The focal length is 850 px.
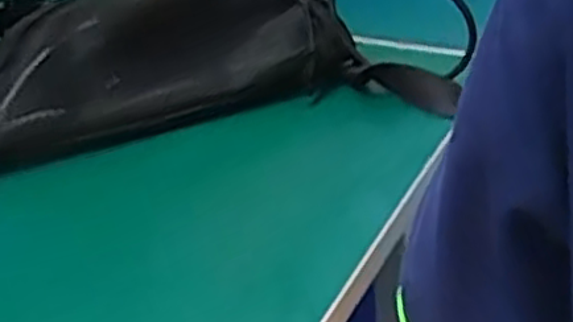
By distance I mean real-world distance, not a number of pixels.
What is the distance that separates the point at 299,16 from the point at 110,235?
0.207 metres

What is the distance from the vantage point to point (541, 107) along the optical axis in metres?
0.264

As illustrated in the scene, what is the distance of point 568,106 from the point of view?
256mm

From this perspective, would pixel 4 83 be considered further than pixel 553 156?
Yes

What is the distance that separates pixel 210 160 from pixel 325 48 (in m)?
0.113

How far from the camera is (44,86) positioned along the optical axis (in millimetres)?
571

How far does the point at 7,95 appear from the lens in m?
0.561

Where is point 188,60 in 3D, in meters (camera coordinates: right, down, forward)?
(-0.067, -0.069, 0.584)

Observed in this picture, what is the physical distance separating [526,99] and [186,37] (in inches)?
13.84

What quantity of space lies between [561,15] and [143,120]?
36.6cm

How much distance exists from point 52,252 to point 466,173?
0.377 m

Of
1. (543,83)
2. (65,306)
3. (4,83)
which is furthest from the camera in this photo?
(65,306)

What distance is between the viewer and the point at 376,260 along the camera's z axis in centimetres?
46.6

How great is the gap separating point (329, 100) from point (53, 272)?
0.231 m

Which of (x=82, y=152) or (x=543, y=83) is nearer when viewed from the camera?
(x=543, y=83)

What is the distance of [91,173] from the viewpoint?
57.6cm

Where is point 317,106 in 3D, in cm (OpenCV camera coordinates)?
(2.1, -3.8, 58.8)

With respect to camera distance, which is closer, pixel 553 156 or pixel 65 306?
pixel 553 156

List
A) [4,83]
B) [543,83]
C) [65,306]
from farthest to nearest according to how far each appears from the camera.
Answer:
[65,306], [4,83], [543,83]

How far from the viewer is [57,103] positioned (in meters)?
0.575

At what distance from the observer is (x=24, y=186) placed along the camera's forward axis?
1.848 feet

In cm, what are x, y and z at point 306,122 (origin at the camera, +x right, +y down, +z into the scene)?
(1.4, -2.7, 59.8)

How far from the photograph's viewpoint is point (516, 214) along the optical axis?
0.275m
